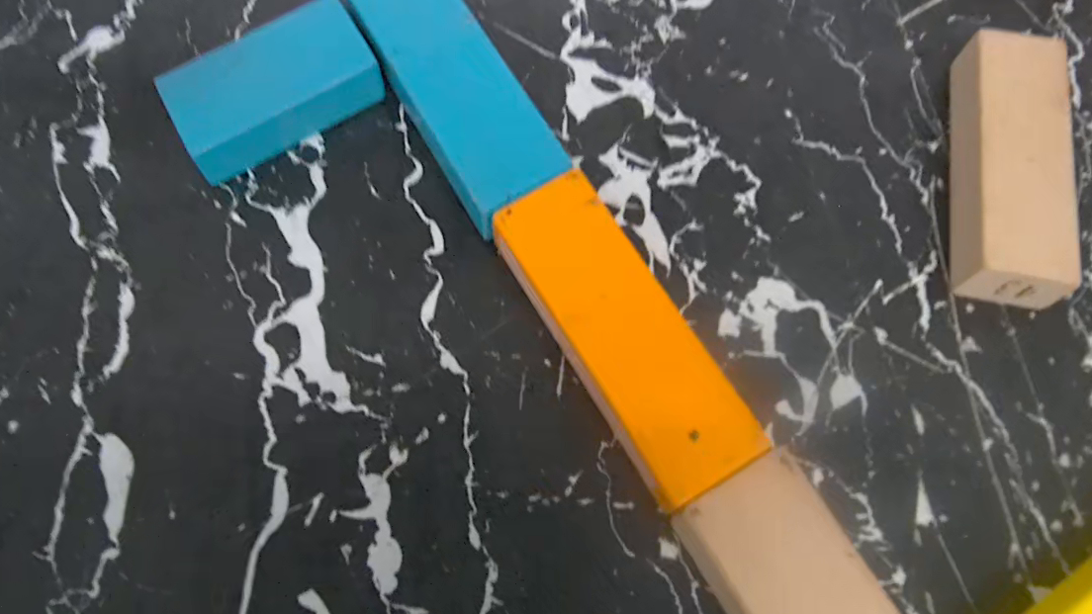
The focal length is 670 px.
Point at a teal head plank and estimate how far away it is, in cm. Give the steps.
Position in the image: (499, 151)
Edges: (409, 113), (501, 56)
Span in the image = √((501 - 409)² + (113 - 56)²) = 108 px
Physical span ≈ 3.1 cm
Distance = focal length · physical span / span in the image = 670 · 3.1 / 108 = 19.2 cm
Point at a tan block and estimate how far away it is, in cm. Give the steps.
Position in the image: (1013, 147)
Edges: (1015, 34), (1015, 305)
Span in the image = 305 - 34 = 271 px
Physical span ≈ 7.6 cm
Distance = focal length · physical span / span in the image = 670 · 7.6 / 271 = 18.8 cm
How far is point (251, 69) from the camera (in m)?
0.20
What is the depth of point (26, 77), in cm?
21.5
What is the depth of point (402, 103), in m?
0.21
